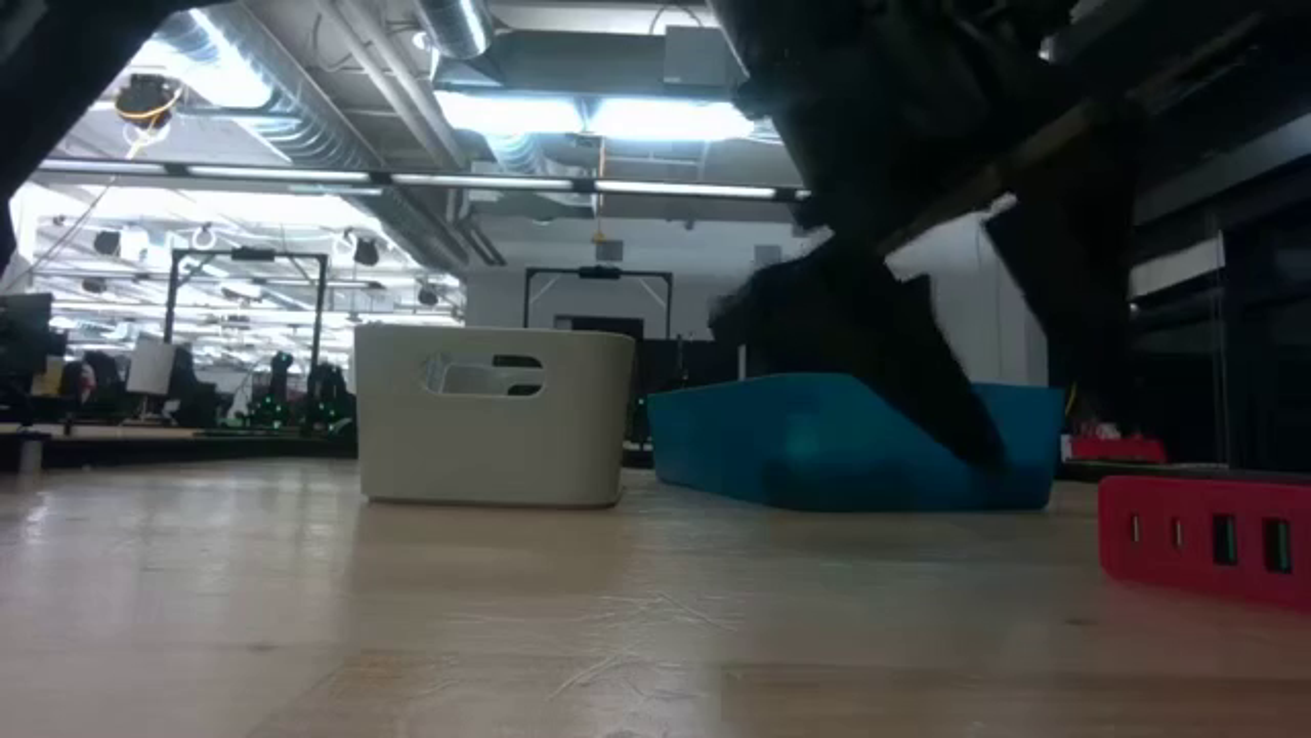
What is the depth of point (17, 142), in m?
0.352
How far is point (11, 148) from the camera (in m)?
0.352
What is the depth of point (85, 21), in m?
0.327
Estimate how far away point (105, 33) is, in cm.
33.7
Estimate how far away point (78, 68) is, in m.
0.342
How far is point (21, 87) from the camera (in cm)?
33.3
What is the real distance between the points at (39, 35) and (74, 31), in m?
0.014
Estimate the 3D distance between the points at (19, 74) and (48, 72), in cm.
1.1
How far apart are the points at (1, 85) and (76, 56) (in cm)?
3.6
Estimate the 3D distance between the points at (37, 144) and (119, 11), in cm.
9.0
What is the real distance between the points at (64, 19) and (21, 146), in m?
0.079
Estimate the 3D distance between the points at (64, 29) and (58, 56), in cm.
1.5
